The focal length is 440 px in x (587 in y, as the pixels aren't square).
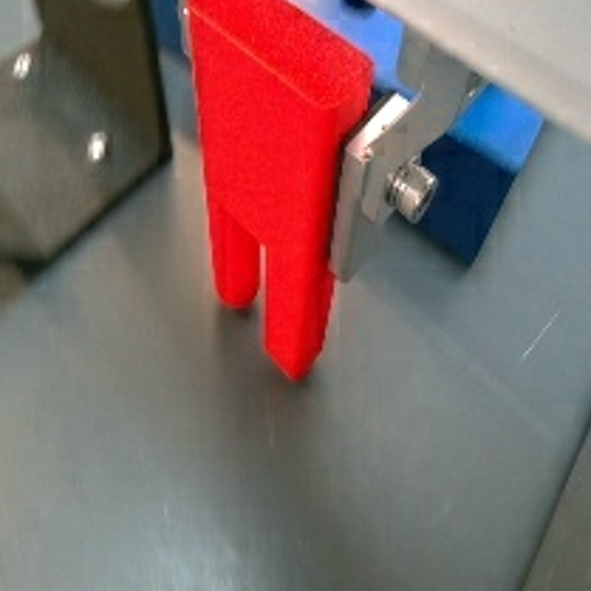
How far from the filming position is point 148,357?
0.605ft

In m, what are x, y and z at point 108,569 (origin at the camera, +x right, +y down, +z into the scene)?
(-0.065, 0.071, 0.151)

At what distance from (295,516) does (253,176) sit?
0.308ft

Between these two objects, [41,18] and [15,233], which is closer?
[15,233]

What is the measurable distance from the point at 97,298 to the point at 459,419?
0.160m

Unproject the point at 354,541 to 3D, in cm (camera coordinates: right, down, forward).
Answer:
(2.1, 6.6, 16.2)

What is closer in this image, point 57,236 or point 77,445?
point 77,445

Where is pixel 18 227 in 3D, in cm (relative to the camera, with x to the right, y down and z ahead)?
(-12.9, -2.4, 19.4)

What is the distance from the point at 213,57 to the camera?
0.379 feet

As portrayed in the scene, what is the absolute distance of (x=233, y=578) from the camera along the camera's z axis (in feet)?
0.503

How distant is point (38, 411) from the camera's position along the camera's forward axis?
171 mm

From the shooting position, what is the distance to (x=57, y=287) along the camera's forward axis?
0.195 m

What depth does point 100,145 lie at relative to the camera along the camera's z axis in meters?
0.216

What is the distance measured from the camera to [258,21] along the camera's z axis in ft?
0.363

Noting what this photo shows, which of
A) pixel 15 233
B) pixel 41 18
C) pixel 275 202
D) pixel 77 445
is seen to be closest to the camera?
pixel 275 202

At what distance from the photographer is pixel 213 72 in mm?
118

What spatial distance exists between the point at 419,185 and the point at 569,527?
0.111m

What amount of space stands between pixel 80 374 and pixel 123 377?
0.059 ft

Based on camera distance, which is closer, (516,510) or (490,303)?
(516,510)

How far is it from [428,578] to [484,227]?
0.111m

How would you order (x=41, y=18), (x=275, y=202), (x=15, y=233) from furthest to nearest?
(x=41, y=18) → (x=15, y=233) → (x=275, y=202)

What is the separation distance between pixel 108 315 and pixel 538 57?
0.176 metres

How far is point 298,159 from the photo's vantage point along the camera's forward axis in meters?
0.112
